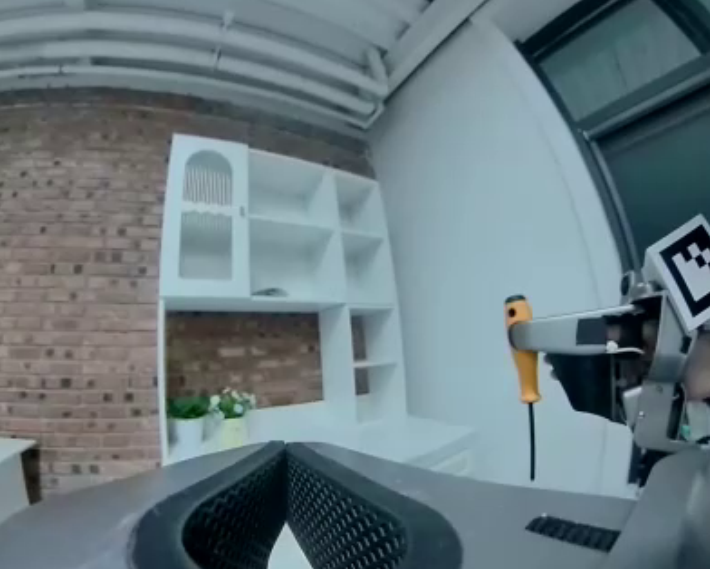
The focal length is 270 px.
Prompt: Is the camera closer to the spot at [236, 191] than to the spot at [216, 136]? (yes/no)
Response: yes

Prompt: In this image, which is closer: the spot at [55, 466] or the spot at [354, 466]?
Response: spot at [354, 466]

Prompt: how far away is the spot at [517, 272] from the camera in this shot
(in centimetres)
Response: 114.8

